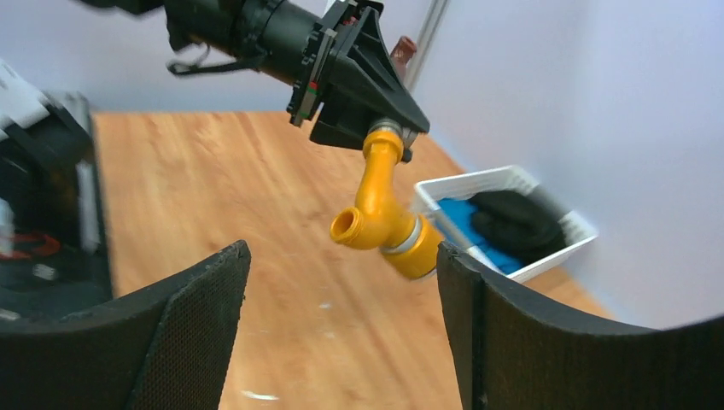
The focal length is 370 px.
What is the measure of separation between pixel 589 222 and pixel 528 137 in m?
0.20

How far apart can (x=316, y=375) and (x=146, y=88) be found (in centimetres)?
60.5

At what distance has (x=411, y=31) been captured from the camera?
89.5 centimetres

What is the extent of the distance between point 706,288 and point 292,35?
67.9cm

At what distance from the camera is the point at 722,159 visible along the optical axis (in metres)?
0.51

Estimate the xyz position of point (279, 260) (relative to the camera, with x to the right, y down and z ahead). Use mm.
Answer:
(-111, 82, 515)

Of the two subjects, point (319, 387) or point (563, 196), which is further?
point (563, 196)

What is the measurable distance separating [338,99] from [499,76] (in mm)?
617

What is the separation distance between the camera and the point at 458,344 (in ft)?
0.39

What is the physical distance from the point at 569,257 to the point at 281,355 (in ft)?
1.80

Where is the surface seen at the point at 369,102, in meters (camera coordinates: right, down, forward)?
(0.007, -0.069, 0.251)

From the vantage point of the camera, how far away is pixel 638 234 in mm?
607

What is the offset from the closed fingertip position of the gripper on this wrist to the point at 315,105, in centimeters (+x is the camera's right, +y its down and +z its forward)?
(-2.5, -8.9, 11.5)

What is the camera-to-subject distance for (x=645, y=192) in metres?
0.59

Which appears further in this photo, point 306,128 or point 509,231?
point 306,128

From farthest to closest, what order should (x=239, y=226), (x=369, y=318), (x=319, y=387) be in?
1. (x=239, y=226)
2. (x=369, y=318)
3. (x=319, y=387)

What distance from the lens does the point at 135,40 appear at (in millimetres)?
628

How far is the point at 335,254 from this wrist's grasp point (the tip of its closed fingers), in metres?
0.41

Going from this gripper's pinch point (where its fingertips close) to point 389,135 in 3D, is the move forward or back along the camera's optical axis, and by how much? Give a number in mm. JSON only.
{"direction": "forward", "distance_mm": 96}

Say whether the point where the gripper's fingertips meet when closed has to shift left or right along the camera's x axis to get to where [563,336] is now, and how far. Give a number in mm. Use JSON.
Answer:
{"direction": "right", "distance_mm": 39}

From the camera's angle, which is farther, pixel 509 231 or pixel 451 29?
pixel 451 29

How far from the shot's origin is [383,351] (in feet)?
1.51

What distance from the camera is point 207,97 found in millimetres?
747

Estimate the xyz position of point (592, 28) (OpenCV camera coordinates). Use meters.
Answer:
(0.401, -0.297, 0.621)

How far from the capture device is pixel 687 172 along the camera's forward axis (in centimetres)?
54.5

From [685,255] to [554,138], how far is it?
27.9 cm

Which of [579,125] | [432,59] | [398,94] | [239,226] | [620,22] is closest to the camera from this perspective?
[398,94]
